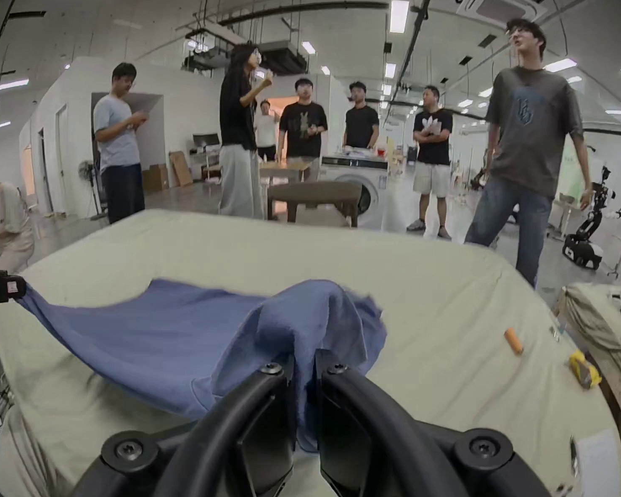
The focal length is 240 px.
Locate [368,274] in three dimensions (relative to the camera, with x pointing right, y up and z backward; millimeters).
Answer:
(172, -77, -693)

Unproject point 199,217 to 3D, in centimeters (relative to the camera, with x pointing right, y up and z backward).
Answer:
(-58.8, 16.6, -116.8)

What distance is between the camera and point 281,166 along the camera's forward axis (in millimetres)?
2128

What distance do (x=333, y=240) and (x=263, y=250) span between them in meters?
0.274

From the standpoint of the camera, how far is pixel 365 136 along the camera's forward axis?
261.5cm

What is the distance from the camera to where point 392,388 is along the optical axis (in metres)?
0.347

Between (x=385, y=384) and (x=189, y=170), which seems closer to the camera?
(x=385, y=384)

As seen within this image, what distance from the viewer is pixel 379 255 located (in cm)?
81.2

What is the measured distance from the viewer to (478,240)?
115.7cm

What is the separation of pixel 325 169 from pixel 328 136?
5078 mm

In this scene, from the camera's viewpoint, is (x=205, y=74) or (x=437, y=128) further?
(x=205, y=74)

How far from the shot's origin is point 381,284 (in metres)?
0.646

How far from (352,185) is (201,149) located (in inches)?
227.06

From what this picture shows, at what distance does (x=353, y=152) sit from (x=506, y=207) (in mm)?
1402

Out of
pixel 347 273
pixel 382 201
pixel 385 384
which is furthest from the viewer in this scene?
pixel 382 201

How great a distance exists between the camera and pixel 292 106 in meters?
2.350

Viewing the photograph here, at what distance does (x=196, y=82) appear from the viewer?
16.332ft

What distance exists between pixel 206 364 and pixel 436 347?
0.454 meters

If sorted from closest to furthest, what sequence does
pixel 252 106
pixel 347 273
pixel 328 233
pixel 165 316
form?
1. pixel 165 316
2. pixel 347 273
3. pixel 328 233
4. pixel 252 106

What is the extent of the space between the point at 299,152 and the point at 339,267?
2.109 metres

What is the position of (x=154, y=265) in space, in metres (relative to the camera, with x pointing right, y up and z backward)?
(-0.525, -0.057, -0.694)

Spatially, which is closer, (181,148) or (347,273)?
(347,273)

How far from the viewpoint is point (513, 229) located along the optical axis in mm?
3212
